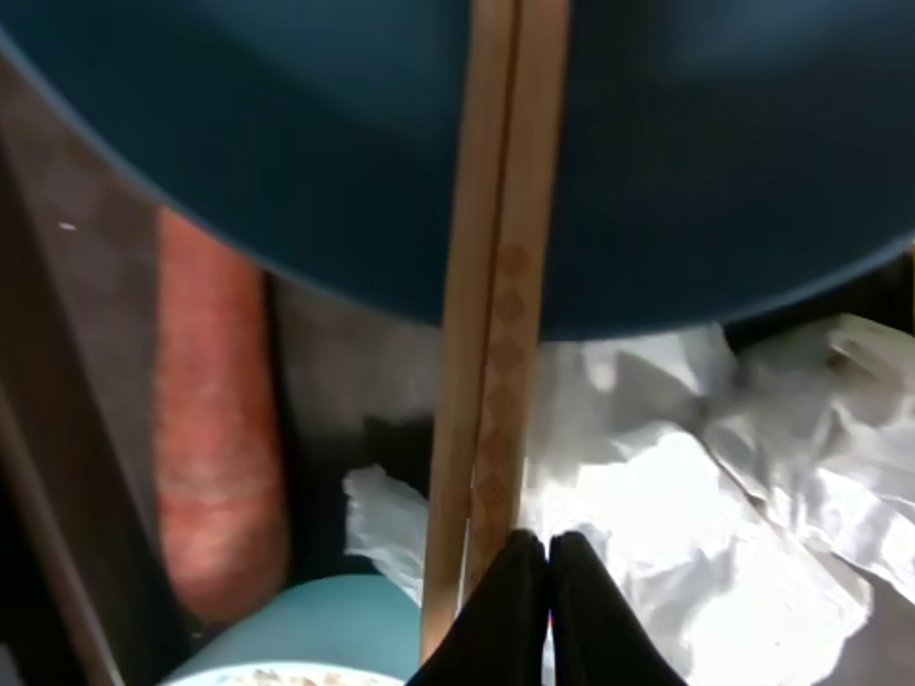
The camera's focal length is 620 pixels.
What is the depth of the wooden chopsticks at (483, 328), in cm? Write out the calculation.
Actual size ≈ 1.5 cm
Opposite edges: (444, 325), (539, 334)
Size in the image = √((539 - 444)² + (334 - 325)²) = 95 px
Distance from the camera = focal length · actual size / size in the image = 620 · 1.5 / 95 = 9.8 cm
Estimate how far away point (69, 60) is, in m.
0.097
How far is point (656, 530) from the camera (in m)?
0.123
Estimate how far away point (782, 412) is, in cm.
11.7
